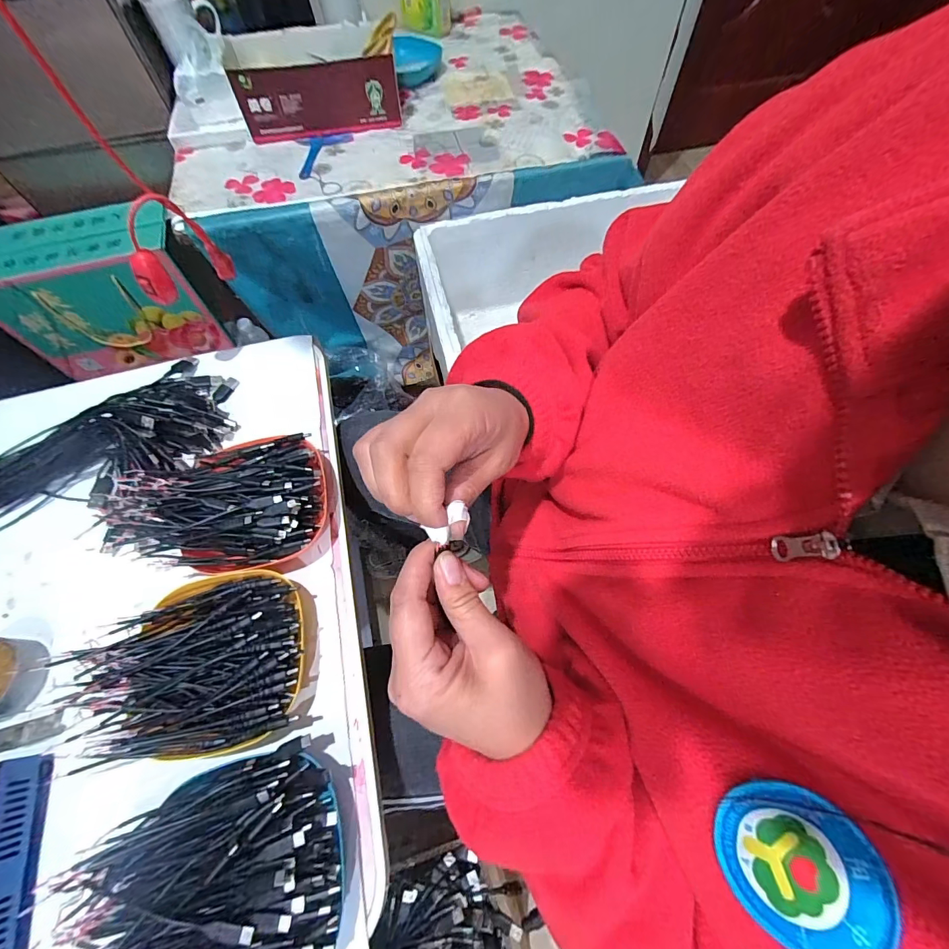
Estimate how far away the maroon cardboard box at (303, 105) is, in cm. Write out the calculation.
Edge pixels: (239, 108), (400, 94)
Actual size ~ 26.2 cm
Size in the image = sqrt((400 - 239)**2 + (108 - 94)**2) = 162 px
Focal length ~ 410 px
Depth = focal length * actual size / size in the image = 410 * 26.2 / 162 = 66.3 cm
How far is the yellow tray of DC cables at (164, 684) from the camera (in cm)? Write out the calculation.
Edge pixels: (52, 664), (306, 632)
Actual size ~ 21.3 cm
Size in the image = sqrt((306 - 52)**2 + (664 - 632)**2) = 256 px
Depth = focal length * actual size / size in the image = 410 * 21.3 / 256 = 34.1 cm
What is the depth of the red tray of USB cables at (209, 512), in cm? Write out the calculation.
Edge pixels: (103, 537), (329, 490)
Actual size ~ 22.7 cm
Size in the image = sqrt((329 - 103)**2 + (537 - 490)**2) = 231 px
Depth = focal length * actual size / size in the image = 410 * 22.7 / 231 = 40.3 cm
